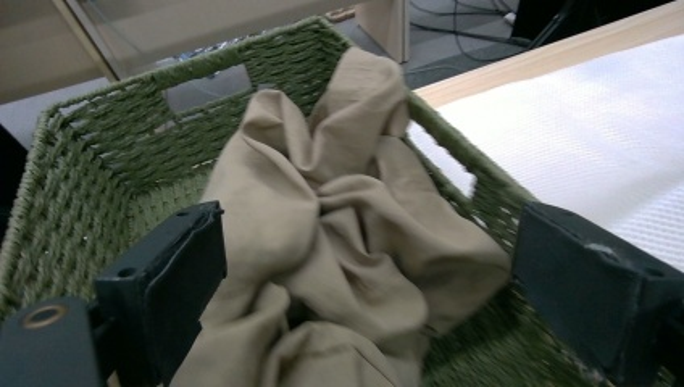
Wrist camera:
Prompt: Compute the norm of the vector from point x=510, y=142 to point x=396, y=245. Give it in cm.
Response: 22.0 centimeters

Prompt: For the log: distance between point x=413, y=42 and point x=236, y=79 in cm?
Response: 93.2 centimeters

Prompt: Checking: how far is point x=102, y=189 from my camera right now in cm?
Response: 31.5 centimeters

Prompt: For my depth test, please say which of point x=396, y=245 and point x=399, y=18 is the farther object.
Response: Point x=399, y=18

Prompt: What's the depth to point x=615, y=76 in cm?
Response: 40.2 centimeters

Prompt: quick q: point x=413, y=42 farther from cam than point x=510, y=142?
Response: Yes

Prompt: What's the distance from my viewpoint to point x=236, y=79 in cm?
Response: 173.5 centimeters

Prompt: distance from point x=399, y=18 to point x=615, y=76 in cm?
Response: 136.4 centimeters

